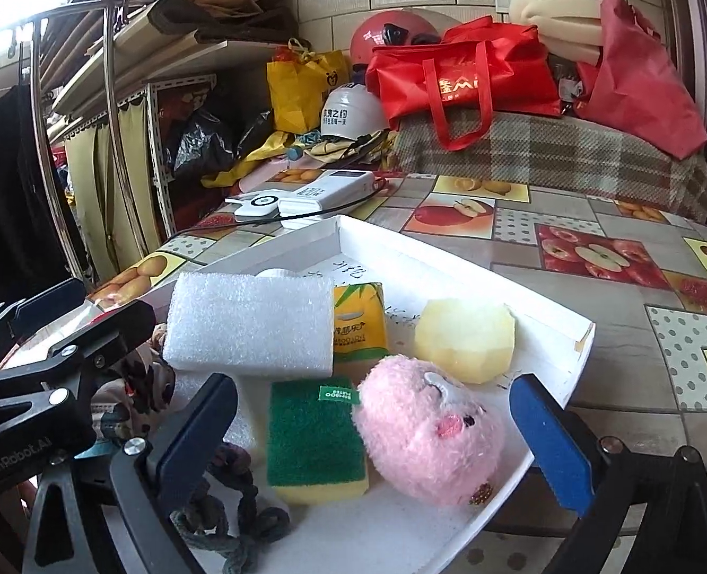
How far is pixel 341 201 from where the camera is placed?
402mm

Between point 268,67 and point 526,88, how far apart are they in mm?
633

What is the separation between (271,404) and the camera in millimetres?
147

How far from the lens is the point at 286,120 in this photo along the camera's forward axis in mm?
823

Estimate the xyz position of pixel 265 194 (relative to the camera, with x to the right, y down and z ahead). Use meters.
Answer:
(-0.137, -0.142, 0.483)

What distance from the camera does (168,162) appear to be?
2.880 feet

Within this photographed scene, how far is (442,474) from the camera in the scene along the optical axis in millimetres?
100

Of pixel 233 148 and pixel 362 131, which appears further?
pixel 233 148

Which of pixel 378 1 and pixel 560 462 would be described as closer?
pixel 560 462

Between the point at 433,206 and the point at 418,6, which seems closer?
the point at 433,206

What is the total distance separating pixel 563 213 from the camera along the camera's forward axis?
38.4 cm

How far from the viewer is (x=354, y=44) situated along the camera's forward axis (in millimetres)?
690

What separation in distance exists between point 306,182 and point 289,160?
0.989 ft

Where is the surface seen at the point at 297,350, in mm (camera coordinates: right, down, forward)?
(-27, 30, 152)

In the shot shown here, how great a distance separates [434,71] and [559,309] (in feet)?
1.908

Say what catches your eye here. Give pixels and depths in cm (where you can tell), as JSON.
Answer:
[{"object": "yellow tissue pack", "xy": [360, 324], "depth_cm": 19.1}, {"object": "grey-green braided tie", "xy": [249, 506]}, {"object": "pink plush pig", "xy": [424, 442], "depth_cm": 10.8}, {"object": "green-and-yellow sponge", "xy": [313, 436], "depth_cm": 13.1}]

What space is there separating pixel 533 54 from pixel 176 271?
721 millimetres

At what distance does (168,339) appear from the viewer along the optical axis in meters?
0.149
